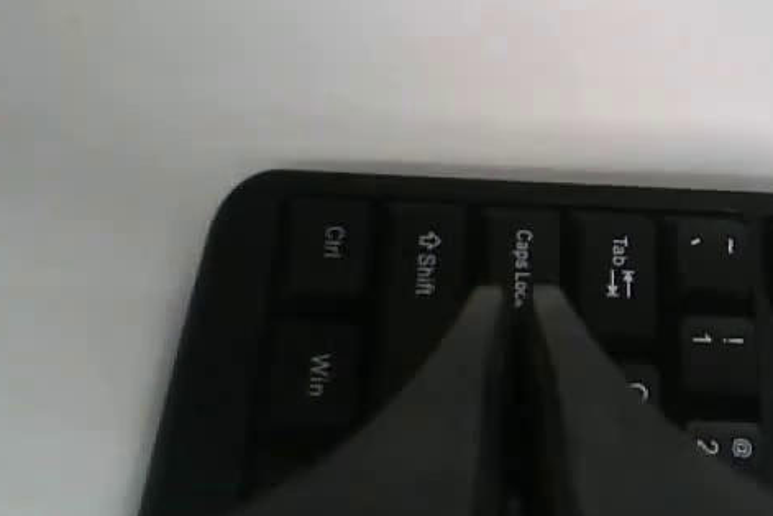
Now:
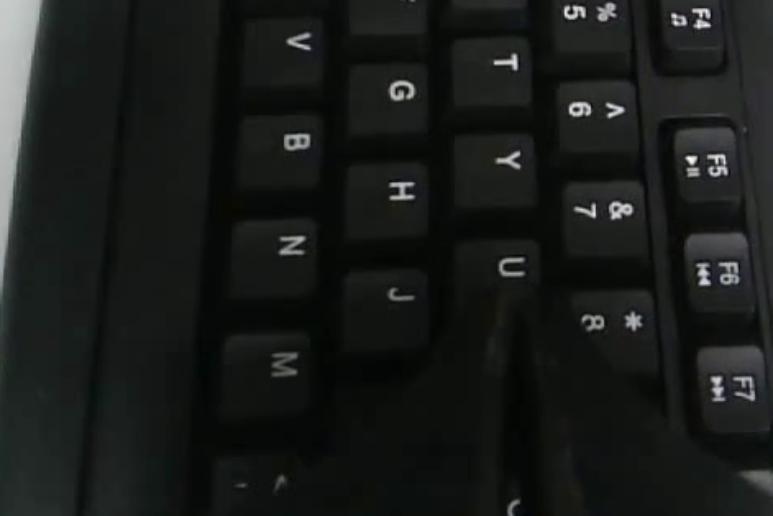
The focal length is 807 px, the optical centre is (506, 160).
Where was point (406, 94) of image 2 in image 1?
out of view
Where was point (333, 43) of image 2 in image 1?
out of view
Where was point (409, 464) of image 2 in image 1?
on the gripper
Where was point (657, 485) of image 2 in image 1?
on the gripper
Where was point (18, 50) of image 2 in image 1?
out of view
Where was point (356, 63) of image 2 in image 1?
out of view
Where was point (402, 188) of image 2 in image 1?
out of view
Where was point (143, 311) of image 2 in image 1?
out of view
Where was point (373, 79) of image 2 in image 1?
out of view
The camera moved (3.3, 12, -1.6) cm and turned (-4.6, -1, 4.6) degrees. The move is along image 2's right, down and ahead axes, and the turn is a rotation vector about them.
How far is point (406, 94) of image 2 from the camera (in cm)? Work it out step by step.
Match in image 1: out of view, so can't triangulate
Estimated depth ≈ 14.8 cm
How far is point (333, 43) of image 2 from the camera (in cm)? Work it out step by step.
Match in image 1: out of view, so can't triangulate
Estimated depth ≈ 15.2 cm
